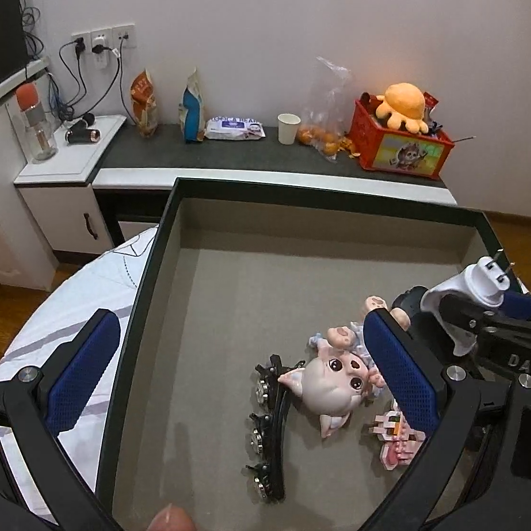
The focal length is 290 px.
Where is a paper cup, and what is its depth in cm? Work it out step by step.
Location: (288, 127)
Edge pixels: (289, 113), (289, 145)
Apparent size = 145 - 113 = 32 px
True size ≈ 10.7 cm
Distance from the camera = focal length × true size / apparent size = 290 × 10.7 / 32 = 97.0 cm
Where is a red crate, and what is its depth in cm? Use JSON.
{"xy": [399, 146], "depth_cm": 80.9}
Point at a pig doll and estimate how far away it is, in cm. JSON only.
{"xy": [335, 385], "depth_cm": 13.4}
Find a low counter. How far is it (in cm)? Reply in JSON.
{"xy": [246, 151], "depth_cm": 90.5}
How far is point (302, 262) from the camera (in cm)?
23.4
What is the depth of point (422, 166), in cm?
85.4
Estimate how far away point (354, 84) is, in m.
0.880
